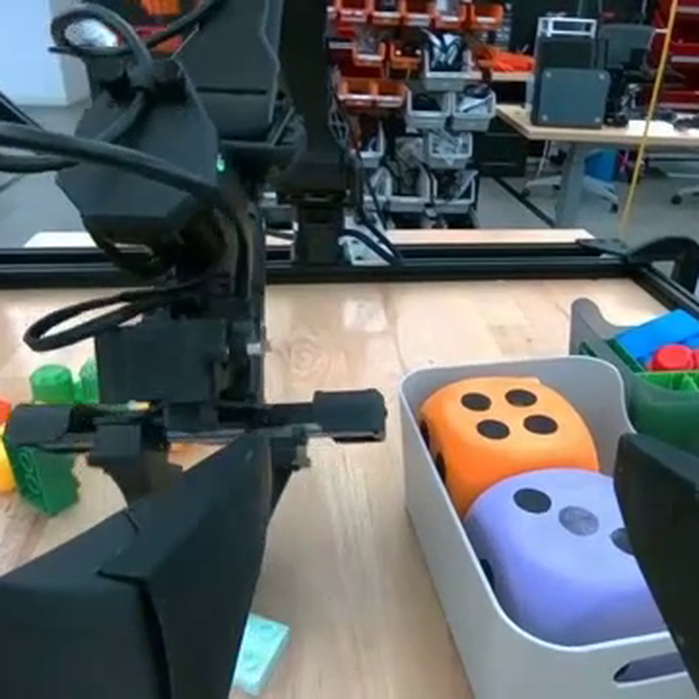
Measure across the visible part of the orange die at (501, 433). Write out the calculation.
Real size ≈ 7.9 cm
Edge pixels: (433, 457), (573, 409)
Size in the image = √((573 - 433)² + (457 - 409)²) = 148 px
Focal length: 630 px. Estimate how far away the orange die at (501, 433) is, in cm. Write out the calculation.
Depth = focal length × real size / size in the image = 630 × 7.9 / 148 = 33.6 cm
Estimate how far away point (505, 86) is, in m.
3.244
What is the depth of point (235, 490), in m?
0.085
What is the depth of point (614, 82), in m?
2.367
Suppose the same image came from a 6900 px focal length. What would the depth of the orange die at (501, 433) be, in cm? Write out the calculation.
Depth = focal length × real size / size in the image = 6900 × 7.9 / 148 = 368.3 cm
